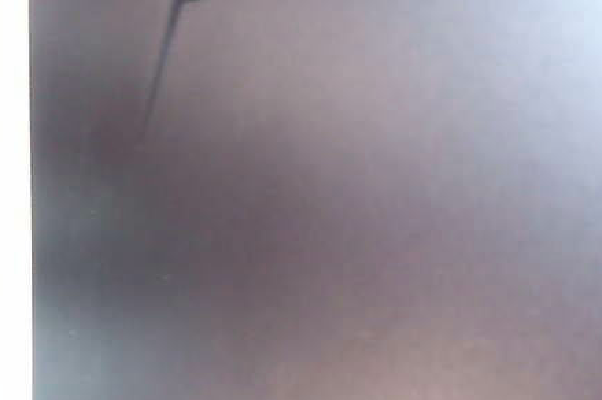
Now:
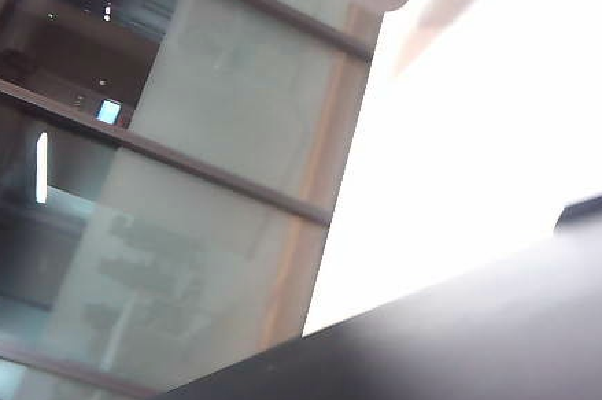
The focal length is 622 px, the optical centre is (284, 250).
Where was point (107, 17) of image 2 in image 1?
out of view
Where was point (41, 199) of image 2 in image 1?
out of view
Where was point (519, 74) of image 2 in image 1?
out of view
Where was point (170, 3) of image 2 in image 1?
out of view
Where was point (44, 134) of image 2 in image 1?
out of view
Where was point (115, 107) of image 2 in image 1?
out of view
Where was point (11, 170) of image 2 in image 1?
out of view
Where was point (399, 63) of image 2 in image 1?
out of view
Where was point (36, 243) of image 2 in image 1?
out of view
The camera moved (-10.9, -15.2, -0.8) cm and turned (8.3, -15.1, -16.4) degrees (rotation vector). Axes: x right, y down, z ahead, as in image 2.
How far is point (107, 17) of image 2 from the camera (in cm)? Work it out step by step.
Same point in image 1: out of view, so can't triangulate
Depth ~ 251.4 cm
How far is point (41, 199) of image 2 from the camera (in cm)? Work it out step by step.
Same point in image 1: out of view, so can't triangulate
Depth ~ 230.1 cm
